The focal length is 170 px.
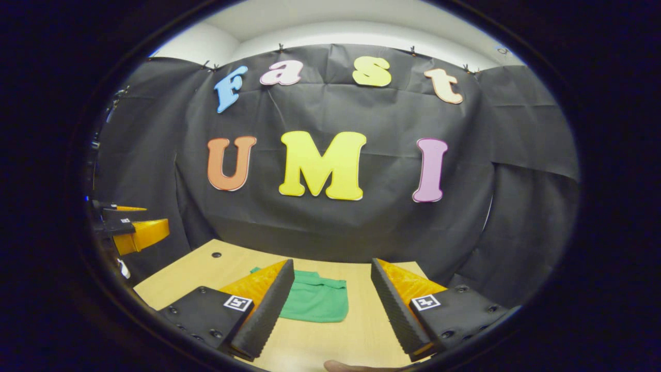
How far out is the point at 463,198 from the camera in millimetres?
633

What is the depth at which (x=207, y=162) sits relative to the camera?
70.1 centimetres

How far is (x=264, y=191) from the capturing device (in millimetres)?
710

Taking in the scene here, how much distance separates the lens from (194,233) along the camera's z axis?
0.706 m

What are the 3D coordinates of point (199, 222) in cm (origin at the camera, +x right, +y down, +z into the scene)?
(-78.2, 21.7, 73.4)

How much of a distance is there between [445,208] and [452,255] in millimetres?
339

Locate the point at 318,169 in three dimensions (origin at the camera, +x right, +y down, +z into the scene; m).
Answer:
(-0.054, -0.102, 0.689)

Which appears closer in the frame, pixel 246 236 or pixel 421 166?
pixel 421 166

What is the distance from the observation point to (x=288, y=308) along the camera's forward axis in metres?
0.392

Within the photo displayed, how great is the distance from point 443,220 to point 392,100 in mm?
700

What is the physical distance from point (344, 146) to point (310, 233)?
1.479ft

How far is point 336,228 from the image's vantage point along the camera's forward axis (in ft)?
2.292

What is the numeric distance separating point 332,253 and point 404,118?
2.595 feet

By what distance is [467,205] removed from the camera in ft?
2.072

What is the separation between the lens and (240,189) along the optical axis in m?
0.709

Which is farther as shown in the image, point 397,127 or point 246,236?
point 246,236

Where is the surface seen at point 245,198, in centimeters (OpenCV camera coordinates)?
(-40.8, 4.0, 71.3)

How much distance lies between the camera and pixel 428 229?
2.203 ft

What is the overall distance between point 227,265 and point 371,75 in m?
1.274

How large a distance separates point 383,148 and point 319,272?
2.198ft
